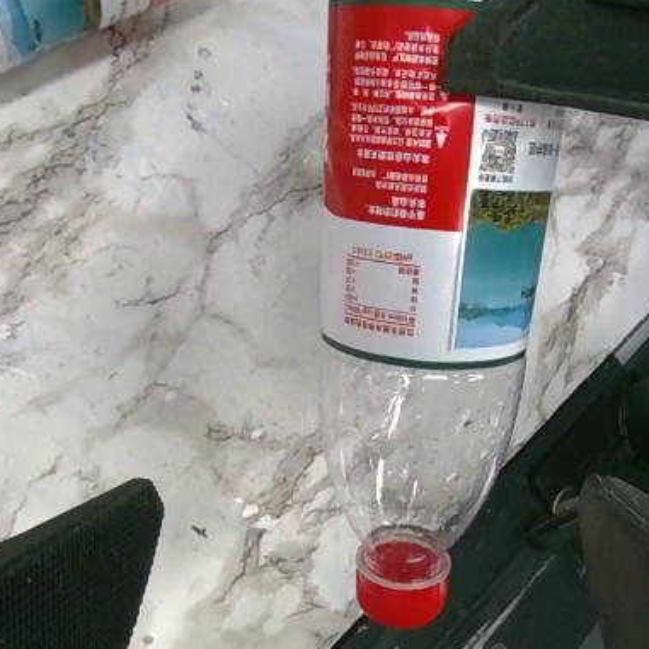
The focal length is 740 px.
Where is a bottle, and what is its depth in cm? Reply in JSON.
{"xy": [440, 159], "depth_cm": 18.2}
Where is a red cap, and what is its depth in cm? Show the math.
Position in the image: (404, 568)
Edge pixels: (356, 579), (447, 587)
Apparent size = sqrt((447 - 356)**2 + (587 - 579)**2) = 91 px
True size ~ 3.1 cm
Distance from the camera = focal length * true size / apparent size = 740 * 3.1 / 91 = 25.2 cm
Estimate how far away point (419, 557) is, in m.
0.239
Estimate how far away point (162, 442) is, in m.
0.342
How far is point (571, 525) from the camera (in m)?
0.440
